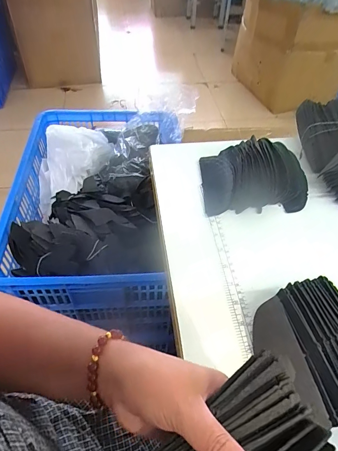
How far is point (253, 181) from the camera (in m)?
0.47
